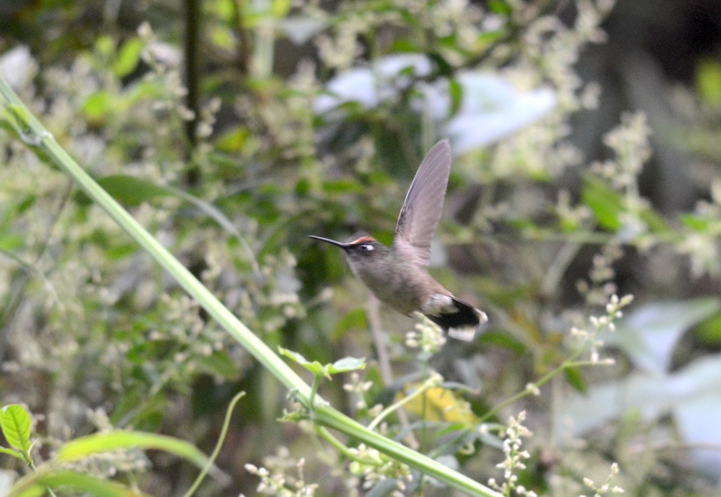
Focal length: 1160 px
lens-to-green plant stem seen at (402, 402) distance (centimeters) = 37.5
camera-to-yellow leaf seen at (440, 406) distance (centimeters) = 44.0
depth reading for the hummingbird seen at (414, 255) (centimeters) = 39.2
